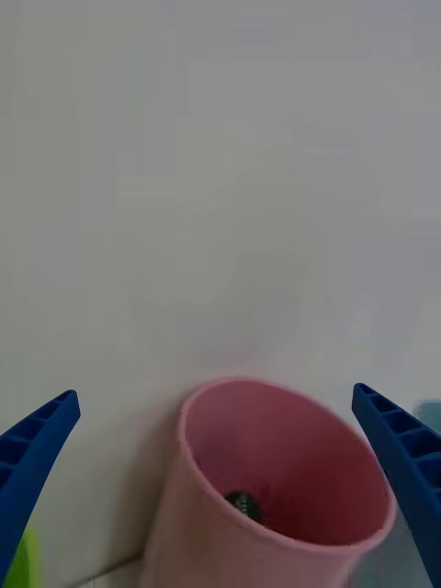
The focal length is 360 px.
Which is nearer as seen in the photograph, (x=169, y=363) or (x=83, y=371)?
(x=83, y=371)

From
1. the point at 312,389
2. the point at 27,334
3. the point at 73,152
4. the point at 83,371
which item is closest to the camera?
the point at 73,152

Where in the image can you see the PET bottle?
(244, 504)

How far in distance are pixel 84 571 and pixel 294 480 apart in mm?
222

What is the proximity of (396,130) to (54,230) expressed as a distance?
288 millimetres

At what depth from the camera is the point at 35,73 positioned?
167 mm

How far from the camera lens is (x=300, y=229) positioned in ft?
0.986

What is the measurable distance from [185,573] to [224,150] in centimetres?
28.5

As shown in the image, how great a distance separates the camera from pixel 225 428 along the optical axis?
13.49 inches

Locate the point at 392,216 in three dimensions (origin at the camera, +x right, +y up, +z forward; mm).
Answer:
(173, 79, 357)

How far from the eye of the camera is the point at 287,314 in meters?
0.337

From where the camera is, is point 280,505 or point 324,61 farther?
point 280,505

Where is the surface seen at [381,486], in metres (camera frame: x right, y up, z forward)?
(0.120, -0.140, 0.263)

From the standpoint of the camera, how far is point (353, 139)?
0.288m

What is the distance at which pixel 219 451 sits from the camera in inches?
13.87

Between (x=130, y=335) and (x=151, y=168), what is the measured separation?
0.115m

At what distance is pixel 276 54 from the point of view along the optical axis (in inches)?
8.87

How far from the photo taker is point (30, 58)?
0.535ft
